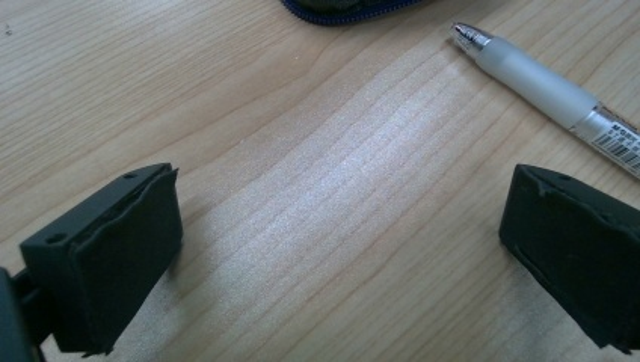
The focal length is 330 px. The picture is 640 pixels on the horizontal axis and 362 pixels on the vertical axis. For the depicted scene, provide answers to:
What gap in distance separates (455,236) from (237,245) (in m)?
0.065

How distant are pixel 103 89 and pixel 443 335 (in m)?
0.137

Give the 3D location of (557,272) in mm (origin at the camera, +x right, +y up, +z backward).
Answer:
(50, -19, -68)

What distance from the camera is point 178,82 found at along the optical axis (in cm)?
11.8

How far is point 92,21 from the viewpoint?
12.9cm

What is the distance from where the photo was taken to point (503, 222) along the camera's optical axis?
9.5 centimetres

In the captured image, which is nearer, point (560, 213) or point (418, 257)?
point (560, 213)

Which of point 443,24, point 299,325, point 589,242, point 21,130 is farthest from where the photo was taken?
point 443,24

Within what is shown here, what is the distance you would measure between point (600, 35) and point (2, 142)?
222 mm

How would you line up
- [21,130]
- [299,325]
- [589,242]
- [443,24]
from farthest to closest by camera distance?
[443,24] > [21,130] > [299,325] > [589,242]

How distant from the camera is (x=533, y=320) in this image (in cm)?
8.9

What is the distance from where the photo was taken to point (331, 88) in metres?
0.118

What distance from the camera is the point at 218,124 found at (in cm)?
11.2

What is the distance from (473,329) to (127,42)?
15.3 centimetres

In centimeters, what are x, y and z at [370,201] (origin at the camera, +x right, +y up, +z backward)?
(1.6, -0.6, -10.2)

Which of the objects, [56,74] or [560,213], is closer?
[560,213]

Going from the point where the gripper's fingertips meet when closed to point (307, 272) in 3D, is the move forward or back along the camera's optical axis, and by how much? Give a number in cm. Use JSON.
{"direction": "back", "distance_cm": 1.8}

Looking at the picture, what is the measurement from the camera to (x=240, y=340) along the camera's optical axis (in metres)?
0.087

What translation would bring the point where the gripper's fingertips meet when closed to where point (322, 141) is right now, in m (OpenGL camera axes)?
(-0.009, 0.015, 0.002)

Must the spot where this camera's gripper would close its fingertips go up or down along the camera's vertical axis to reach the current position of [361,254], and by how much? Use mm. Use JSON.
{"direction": "down", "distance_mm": 19}

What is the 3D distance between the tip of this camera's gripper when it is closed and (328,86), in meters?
0.037

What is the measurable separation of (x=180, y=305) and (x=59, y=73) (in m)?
0.098

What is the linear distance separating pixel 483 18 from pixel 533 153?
6.1 centimetres

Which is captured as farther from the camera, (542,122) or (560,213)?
(542,122)

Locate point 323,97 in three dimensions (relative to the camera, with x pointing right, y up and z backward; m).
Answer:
(0.001, 0.030, -0.116)

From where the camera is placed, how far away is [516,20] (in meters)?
0.132

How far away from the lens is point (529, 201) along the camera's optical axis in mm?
75
